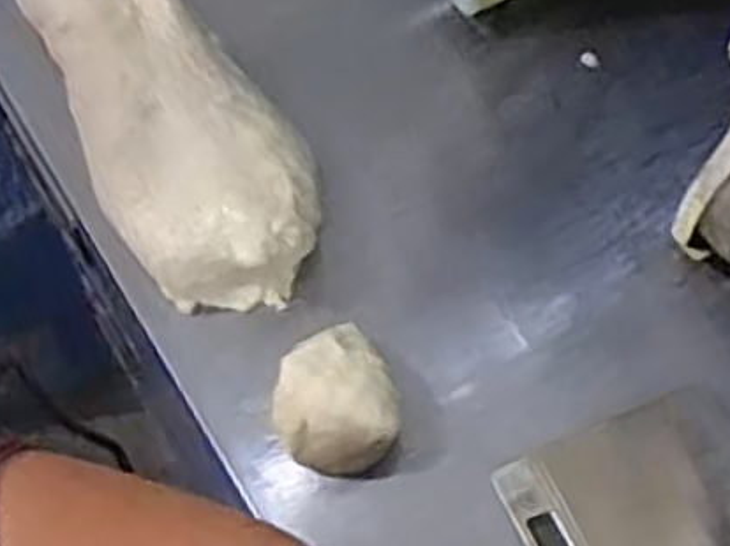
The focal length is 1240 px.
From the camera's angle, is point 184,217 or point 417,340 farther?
point 417,340

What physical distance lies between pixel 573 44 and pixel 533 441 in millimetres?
293

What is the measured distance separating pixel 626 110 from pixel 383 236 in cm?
17.7

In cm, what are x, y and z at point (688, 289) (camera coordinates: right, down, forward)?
(18.4, 1.0, 70.5)

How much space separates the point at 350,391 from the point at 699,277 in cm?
21.9

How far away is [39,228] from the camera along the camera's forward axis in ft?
4.278

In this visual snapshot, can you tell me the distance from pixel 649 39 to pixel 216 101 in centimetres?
28.4

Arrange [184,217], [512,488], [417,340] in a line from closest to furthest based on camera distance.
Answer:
[512,488] < [184,217] < [417,340]

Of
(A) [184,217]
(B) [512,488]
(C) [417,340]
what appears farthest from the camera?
(C) [417,340]

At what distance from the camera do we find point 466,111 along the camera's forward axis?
2.728 ft

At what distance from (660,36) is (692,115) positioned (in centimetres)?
7.3

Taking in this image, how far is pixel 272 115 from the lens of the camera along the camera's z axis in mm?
735

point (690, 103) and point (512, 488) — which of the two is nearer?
point (512, 488)

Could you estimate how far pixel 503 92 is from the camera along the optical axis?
2.677 feet

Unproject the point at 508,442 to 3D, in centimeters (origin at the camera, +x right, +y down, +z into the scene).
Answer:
(7.6, 9.0, 64.8)

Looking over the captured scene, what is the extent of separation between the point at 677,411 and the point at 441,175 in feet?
0.825

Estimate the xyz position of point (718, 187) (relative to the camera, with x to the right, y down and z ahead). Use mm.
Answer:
(186, -45, 654)

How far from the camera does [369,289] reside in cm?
81.1

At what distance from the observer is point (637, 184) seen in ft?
2.468

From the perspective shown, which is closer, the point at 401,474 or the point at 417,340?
the point at 401,474

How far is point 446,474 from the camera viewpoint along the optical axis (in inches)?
25.31

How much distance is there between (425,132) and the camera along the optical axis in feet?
2.767

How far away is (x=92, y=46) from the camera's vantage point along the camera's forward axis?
0.753 m
